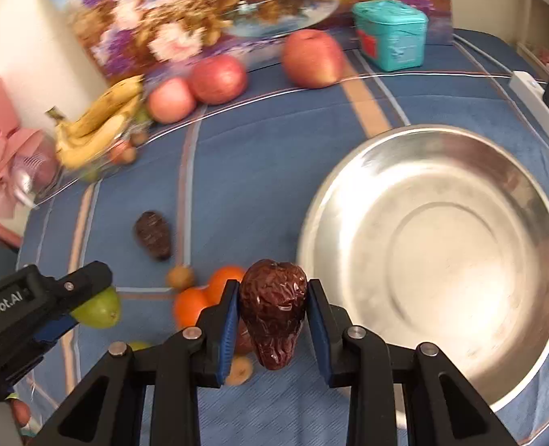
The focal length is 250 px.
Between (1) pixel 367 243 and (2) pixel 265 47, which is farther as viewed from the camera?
(2) pixel 265 47

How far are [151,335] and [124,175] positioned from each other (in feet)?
0.773

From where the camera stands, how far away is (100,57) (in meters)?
0.261

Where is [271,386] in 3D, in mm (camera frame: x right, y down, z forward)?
(-2, 125, 160)

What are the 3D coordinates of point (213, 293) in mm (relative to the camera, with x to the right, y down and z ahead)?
(-46, 53, 176)

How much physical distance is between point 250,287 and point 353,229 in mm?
109

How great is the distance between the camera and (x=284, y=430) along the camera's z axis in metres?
0.141

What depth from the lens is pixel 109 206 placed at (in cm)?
29.8

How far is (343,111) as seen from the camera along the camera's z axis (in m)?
0.235

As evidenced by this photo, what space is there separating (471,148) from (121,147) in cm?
42.1

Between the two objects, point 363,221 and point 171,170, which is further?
point 171,170

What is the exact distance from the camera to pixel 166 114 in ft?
0.997

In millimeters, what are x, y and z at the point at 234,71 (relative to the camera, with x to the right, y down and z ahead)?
(-50, -194, 271)

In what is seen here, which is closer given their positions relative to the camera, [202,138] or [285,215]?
[285,215]

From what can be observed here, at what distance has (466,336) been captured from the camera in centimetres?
13.0

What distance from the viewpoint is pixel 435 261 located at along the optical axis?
0.530 feet

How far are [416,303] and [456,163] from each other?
0.128 metres

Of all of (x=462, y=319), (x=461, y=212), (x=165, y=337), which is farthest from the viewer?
(x=165, y=337)

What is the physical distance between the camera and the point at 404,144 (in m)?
0.179

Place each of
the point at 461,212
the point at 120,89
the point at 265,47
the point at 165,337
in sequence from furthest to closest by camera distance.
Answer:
the point at 265,47
the point at 120,89
the point at 165,337
the point at 461,212

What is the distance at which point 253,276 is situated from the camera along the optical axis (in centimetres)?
11.3

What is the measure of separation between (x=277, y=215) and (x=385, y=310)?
11.9 centimetres

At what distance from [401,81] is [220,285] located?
0.297 m
